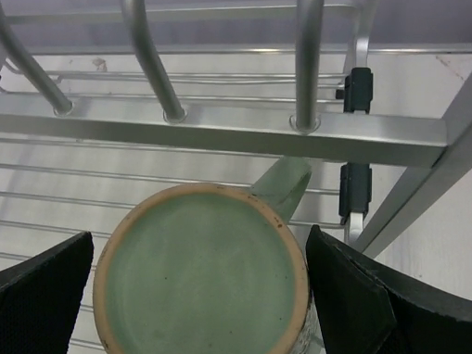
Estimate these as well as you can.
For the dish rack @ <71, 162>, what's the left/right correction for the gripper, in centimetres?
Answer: 12.9 to the left
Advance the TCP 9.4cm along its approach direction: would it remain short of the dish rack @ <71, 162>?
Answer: yep
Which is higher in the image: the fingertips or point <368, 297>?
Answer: the fingertips
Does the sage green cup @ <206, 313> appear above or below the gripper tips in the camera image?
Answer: below
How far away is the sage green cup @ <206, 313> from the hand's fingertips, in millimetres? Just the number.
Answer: 37
